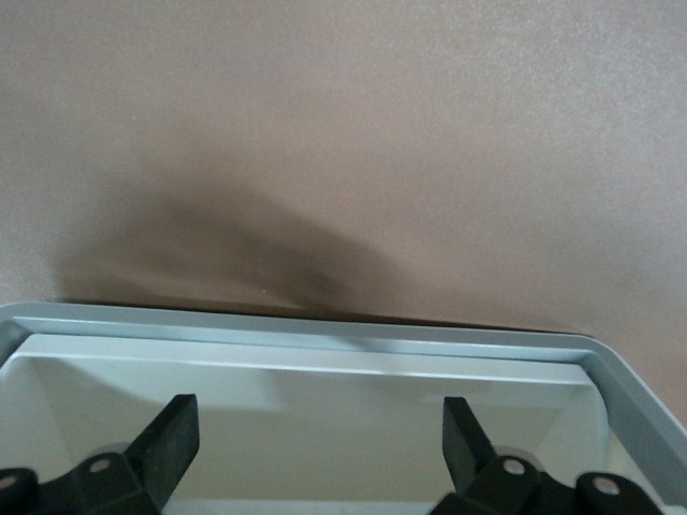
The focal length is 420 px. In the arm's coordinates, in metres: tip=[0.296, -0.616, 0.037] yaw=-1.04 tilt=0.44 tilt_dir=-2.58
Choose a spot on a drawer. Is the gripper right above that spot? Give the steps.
Drawer: at (323, 348)
Going straight down, the gripper lands at: (322, 381)
Error right in the image ≈ 0.001 m
Error up in the image ≈ 0.011 m
Image right, in the arm's axes = (cos(yaw), sin(yaw)) = (cos(-1.04), sin(-1.04)) = (0.506, -0.862)
Image up, in the arm's axes = (-sin(yaw), cos(yaw)) = (0.862, 0.506)
Move = error right * image right + error up * image up = 0.001 * (0.506, -0.862) + 0.011 * (0.862, 0.506) = (0.010, 0.005) m
Goal = tip + move = (0.296, -0.616) + (0.010, 0.005) = (0.306, -0.611) m
Length of the move = sqrt(0.010^2 + 0.005^2) = 0.011 m
Lined up (within 0.02 m)? 0.011 < 0.02, so yes
